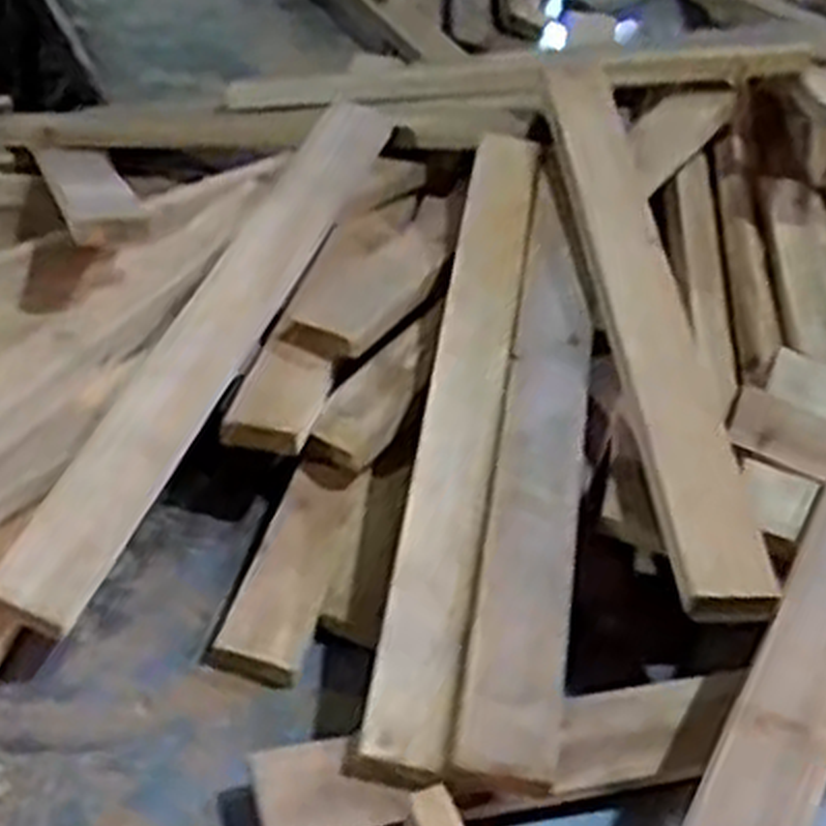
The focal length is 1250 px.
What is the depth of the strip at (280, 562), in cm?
77.1
